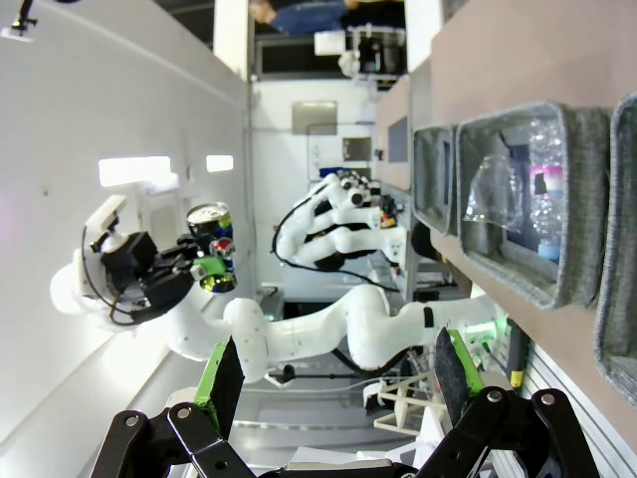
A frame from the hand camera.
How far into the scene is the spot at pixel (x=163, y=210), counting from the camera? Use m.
Close to 3.03 metres.

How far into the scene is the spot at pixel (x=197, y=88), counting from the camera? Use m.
Close to 3.75 metres.

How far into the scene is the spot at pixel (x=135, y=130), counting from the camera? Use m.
Close to 2.51 metres.

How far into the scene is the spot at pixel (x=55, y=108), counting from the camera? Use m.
Close to 1.55 metres.

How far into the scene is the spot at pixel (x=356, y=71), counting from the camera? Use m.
Close to 4.86 metres.

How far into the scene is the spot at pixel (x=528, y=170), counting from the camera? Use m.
Close to 0.47 metres.

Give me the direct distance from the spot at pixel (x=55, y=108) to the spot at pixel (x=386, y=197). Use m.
~2.22 metres

